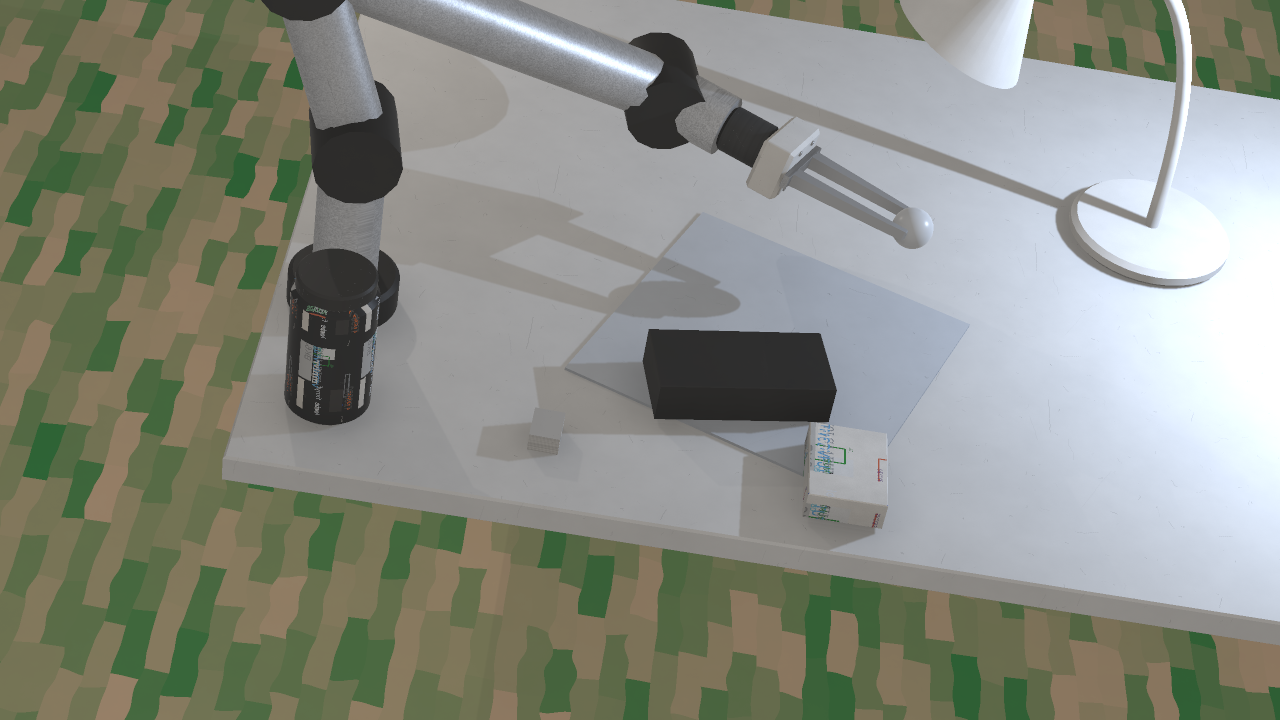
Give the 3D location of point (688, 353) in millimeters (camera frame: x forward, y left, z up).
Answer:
(2092, -42, 6)

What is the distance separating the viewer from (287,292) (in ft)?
6.96

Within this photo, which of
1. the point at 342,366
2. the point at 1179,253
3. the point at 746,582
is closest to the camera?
the point at 342,366

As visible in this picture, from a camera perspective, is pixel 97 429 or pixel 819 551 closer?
pixel 819 551

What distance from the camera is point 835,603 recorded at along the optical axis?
282.8 cm

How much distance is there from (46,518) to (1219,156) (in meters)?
1.36

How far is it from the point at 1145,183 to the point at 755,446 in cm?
60.3

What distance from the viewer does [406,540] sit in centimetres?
280.5

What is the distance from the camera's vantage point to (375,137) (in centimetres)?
198.2

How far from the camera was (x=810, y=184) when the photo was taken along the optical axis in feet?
7.09

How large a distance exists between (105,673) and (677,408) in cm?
84.7

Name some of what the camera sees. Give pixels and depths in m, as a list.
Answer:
- box (738,376): 2.078 m

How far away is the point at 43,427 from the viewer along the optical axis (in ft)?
9.38

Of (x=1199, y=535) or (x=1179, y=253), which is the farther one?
(x=1179, y=253)

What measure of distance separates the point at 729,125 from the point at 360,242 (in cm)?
35.9

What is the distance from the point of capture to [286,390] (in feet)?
6.61

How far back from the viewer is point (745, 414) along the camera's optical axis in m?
2.09

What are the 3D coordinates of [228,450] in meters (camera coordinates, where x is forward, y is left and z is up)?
(1.978, 0.337, -0.074)
